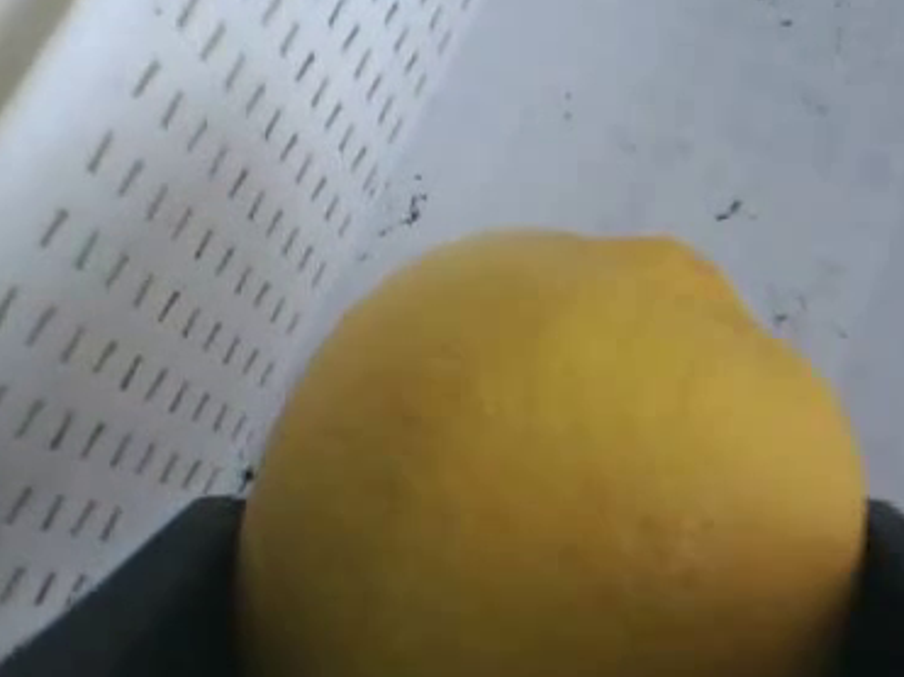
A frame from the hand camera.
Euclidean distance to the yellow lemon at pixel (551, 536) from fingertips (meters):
0.033
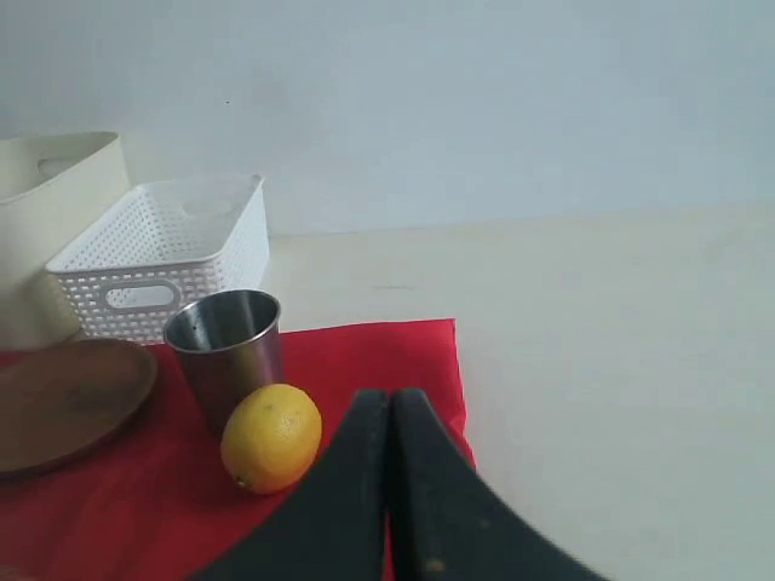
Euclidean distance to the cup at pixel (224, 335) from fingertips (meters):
0.344
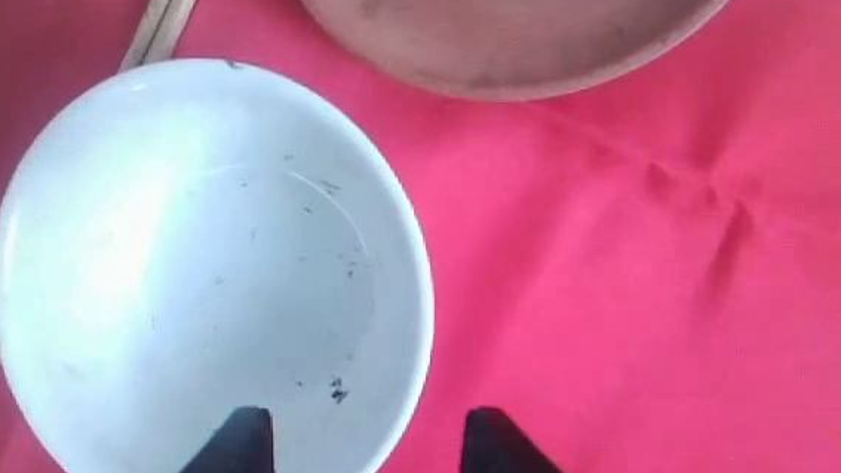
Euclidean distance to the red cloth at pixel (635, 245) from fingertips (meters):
0.129
